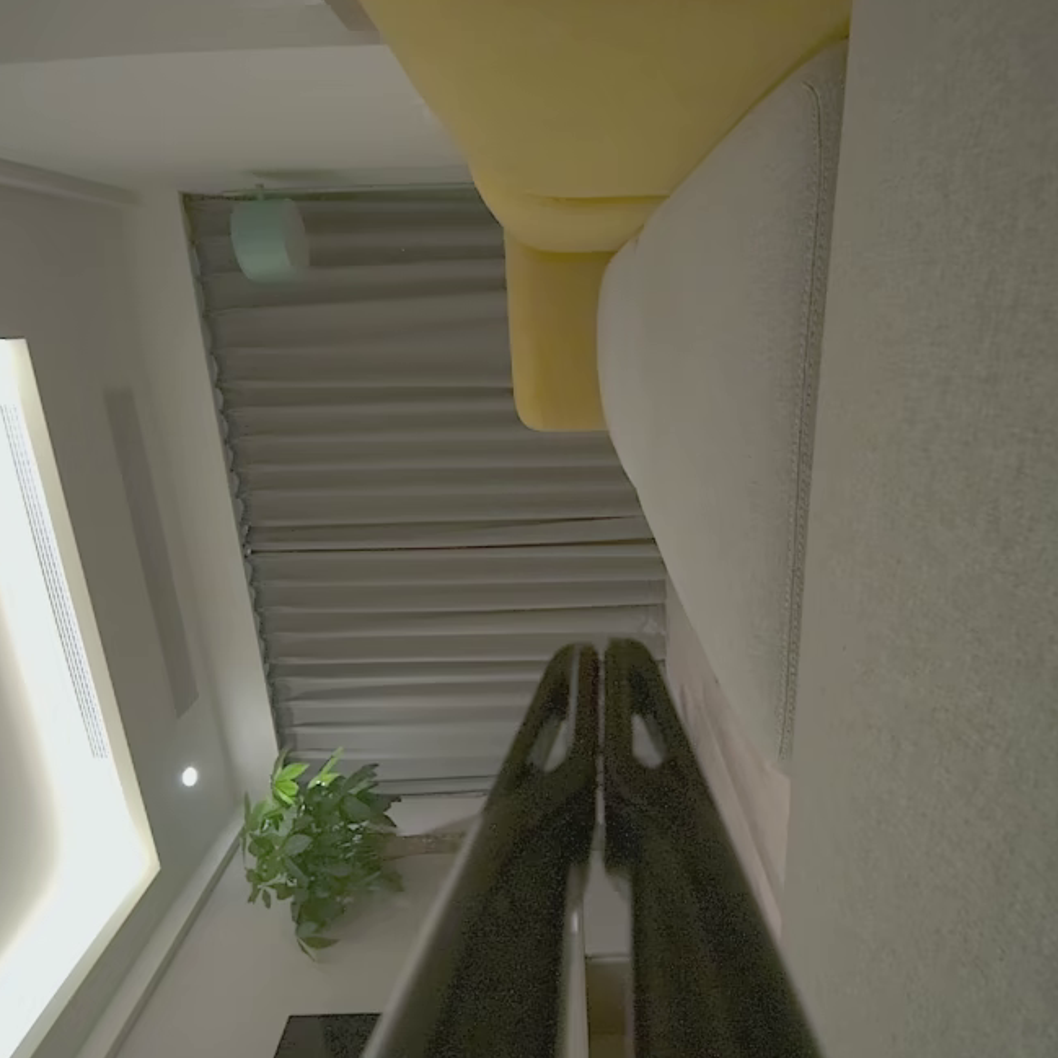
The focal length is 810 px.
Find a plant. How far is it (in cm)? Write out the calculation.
Position in the image: (320, 827)
Opposite edges: (251, 897), (380, 792)
Size in pixels = sqrt((380 - 251)^2 + (897 - 792)^2) = 166 px
Actual size ≈ 68.8 cm
Distance from the camera = focal length * actual size / size in pixels = 810 * 68.8 / 166 = 335.7 cm
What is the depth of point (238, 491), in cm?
380.0
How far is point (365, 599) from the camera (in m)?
4.008
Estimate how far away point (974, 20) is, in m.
0.218
